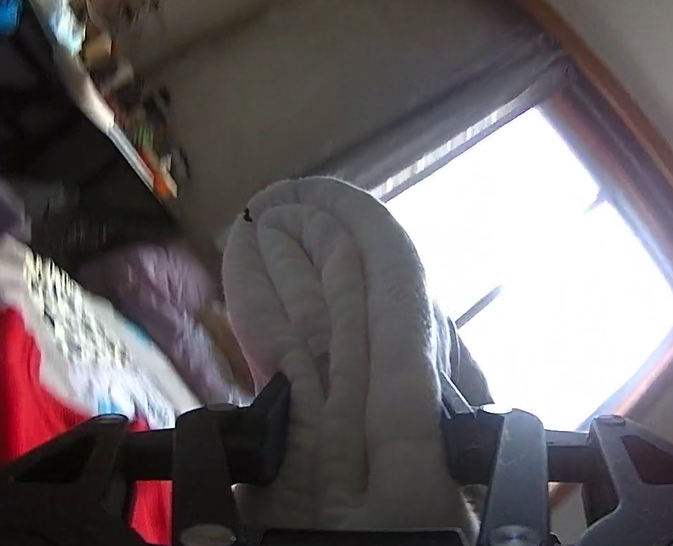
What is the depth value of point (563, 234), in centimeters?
191.0

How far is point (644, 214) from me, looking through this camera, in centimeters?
190.3

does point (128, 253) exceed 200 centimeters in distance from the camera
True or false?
False.

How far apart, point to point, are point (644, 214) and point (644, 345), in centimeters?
55.4

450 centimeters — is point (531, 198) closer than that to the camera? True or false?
True.

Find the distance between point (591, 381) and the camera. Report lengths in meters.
1.836

